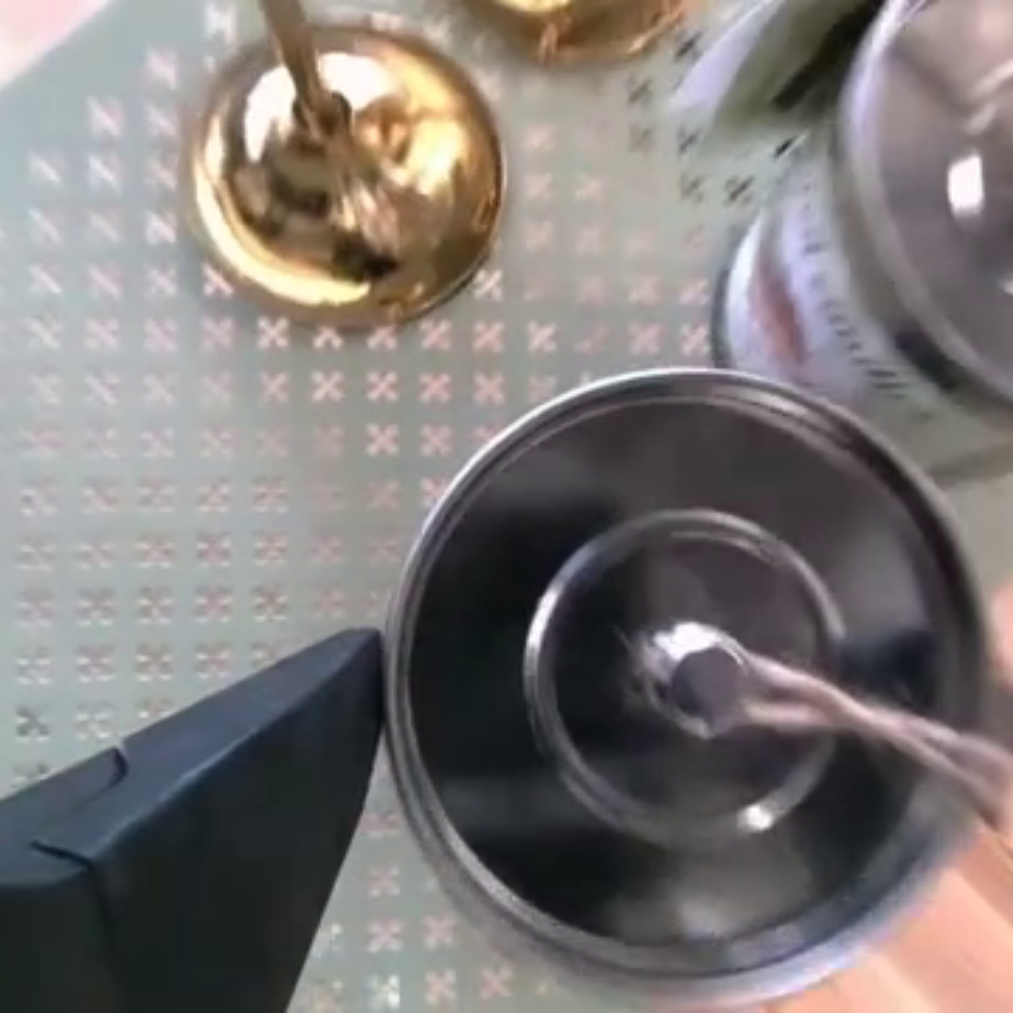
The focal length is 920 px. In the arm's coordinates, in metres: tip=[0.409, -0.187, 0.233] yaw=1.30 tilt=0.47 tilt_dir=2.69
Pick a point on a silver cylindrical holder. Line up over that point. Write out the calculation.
Silver cylindrical holder: at (682, 690)
Where the gripper would land: (732, 660)
Offset right in the image ≈ -0.006 m
Offset up in the image ≈ -0.003 m
Image right, in the arm's axes = (cos(yaw), sin(yaw)) = (cos(1.30), sin(1.30)) = (0.267, 0.964)
Image up, in the arm's axes = (-sin(yaw), cos(yaw)) = (-0.964, 0.267)
Move = offset right × image right + offset up × image up = -0.006 × (0.267, 0.964) + (-0.003) × (-0.964, 0.267) = (0.001, -0.007) m
Target = tip + move = (0.409, -0.187) + (0.001, -0.007) = (0.410, -0.194) m
Distance to move = √(0.001² + (-0.007)²) = 0.007 m
Lined up before the move (within 0.02 m)? 0.007 < 0.02, so yes
